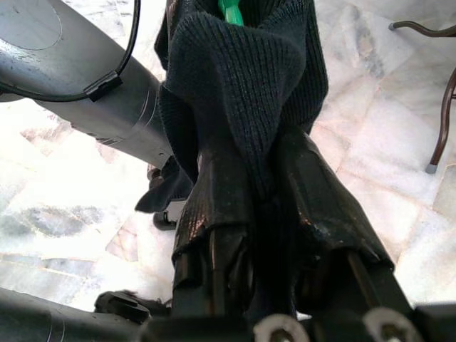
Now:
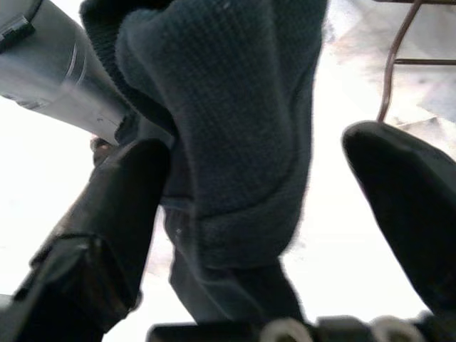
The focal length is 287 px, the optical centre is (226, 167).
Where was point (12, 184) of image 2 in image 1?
[77, 203]
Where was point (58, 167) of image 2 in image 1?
[116, 190]
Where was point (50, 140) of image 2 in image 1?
[112, 166]
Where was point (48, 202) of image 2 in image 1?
[105, 222]
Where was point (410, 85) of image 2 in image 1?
out of view
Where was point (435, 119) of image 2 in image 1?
out of view
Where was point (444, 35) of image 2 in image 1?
out of view
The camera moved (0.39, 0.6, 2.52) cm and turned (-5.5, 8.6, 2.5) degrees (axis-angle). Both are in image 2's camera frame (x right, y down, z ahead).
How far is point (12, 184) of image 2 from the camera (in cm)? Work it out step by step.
Same point in image 1: (77, 203)
Lens distortion: small
With the camera's turn undone = (77, 203) rotated by (5.5, -8.6, -2.5) degrees = (20, 185)
Disparity in x = 20 - 12 = 8 px, too small to triangulate
Depth ~ 71.1 cm
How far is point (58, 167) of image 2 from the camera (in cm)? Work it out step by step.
Same point in image 1: (116, 190)
Lens distortion: small
With the camera's turn undone = (116, 190) rotated by (5.5, -8.6, -2.5) degrees = (64, 169)
Disparity in x = 64 - 58 = 6 px, too small to triangulate
Depth ~ 74.0 cm
